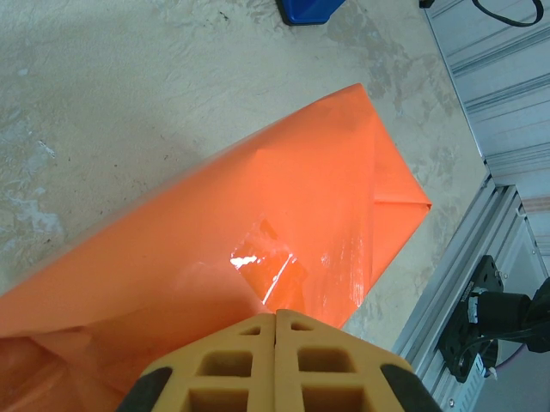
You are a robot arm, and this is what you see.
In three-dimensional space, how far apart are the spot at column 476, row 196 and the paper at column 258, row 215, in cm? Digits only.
56.9
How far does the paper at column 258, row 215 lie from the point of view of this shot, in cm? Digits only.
9.7
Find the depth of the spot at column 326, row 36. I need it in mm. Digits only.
366
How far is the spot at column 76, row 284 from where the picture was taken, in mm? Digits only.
72
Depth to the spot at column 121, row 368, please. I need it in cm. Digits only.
7.7
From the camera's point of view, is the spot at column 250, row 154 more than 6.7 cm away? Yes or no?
yes
